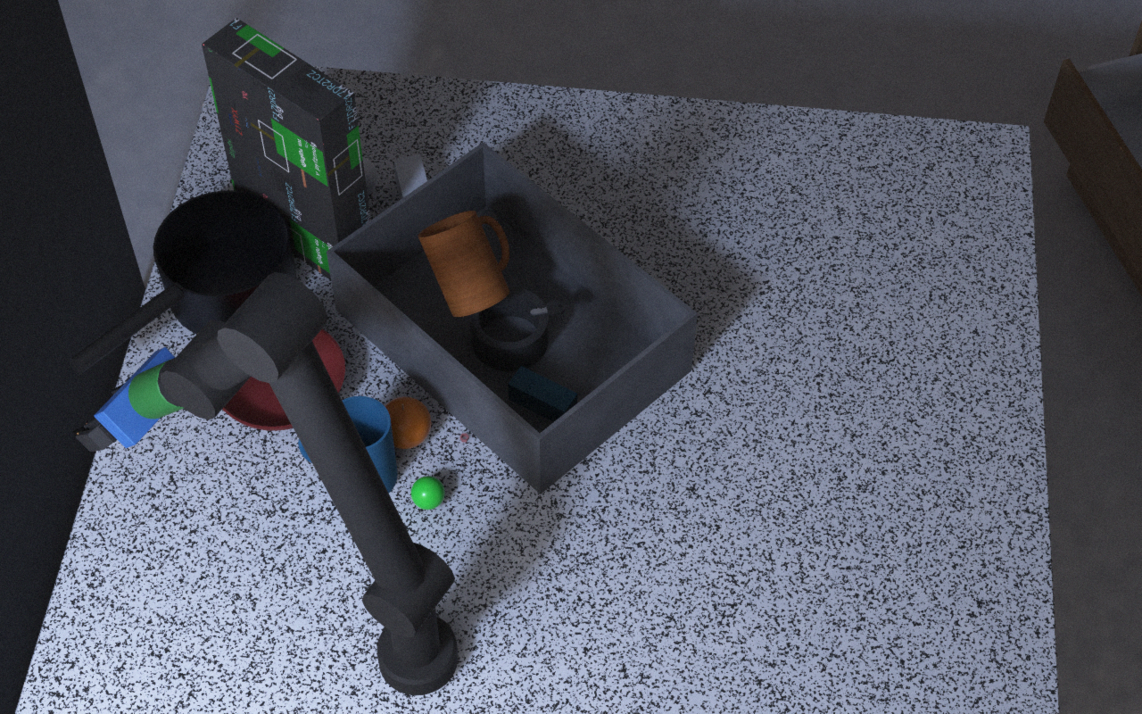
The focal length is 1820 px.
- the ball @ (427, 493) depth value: 2.12 meters
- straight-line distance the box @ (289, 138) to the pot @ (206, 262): 0.28 meters
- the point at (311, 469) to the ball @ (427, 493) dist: 0.16 meters
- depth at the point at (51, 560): 2.73 meters
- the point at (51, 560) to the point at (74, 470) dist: 0.15 meters
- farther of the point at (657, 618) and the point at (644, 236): the point at (644, 236)
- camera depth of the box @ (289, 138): 2.16 meters
